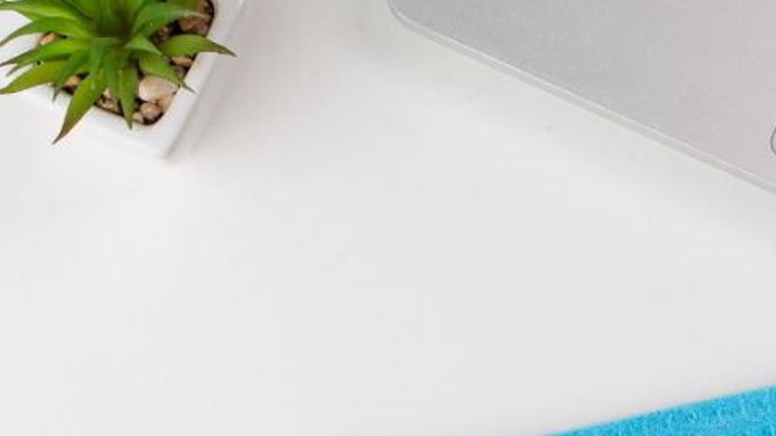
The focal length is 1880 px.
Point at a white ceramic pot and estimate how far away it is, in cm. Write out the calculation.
Position in the image: (180, 100)
Edge pixels: (72, 141), (242, 12)
Span in pixels = √((242 - 72)² + (141 - 12)²) = 213 px
Real span ≈ 5.6 cm
Depth = focal length × real span / span in pixels = 1880 × 5.6 / 213 = 49.4 cm
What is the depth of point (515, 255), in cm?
51.6
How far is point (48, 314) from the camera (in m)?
0.514
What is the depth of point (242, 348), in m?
0.512
